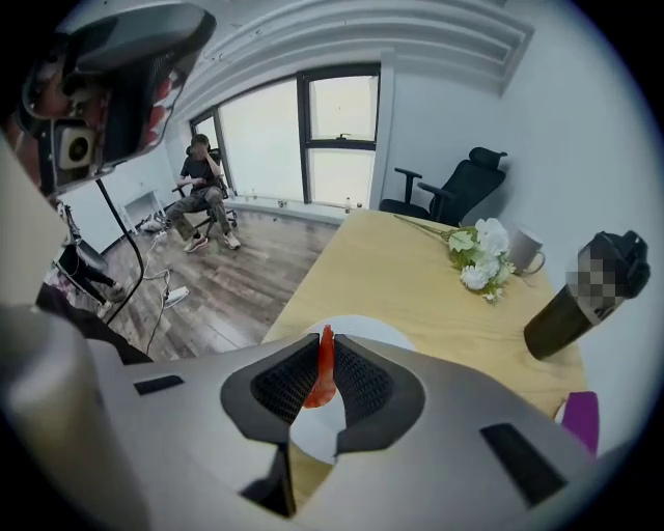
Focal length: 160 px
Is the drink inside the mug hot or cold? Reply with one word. Unknown
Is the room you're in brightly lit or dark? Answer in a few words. Brightly lit.
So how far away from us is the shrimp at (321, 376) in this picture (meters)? Its depth is about 0.10 meters.
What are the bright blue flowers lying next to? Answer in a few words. The flowers are white, beside a mug.
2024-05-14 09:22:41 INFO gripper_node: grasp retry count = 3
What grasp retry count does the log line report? The log line reports a grasp retry count of 3.
